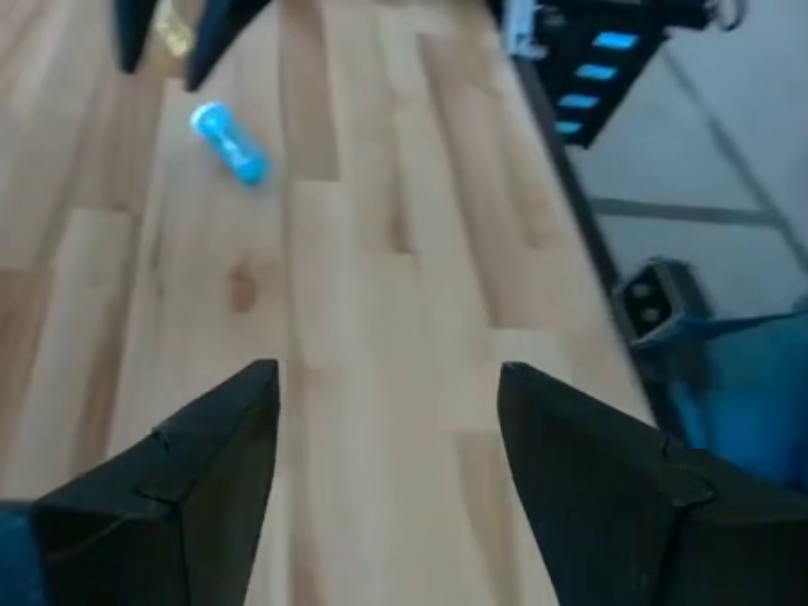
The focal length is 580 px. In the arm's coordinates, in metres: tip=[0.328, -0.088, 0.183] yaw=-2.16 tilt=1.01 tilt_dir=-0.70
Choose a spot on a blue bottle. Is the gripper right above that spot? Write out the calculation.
Blue bottle: pixel (213, 122)
Spot straight below the gripper: (289, 592)
Gap right in the picture: about -0.077 m
Gap up in the picture: about 0.293 m
Picture right, in the arm's axes = (cos(yaw), sin(yaw)) = (cos(-2.16), sin(-2.16)) = (-0.556, -0.831)
Picture up, in the arm's axes = (-sin(yaw), cos(yaw)) = (0.831, -0.556)
Move = gap right * picture right + gap up * picture up = -0.077 * (-0.556, -0.831) + 0.293 * (0.831, -0.556) = (0.286, -0.099) m
New position = tip + move = (0.328, -0.088) + (0.286, -0.099) = (0.614, -0.187) m
Distance to move = sqrt(0.286^2 + (-0.099)^2) = 0.303 m
Lined up (within 0.02 m)? 0.303 >= 0.02, so no
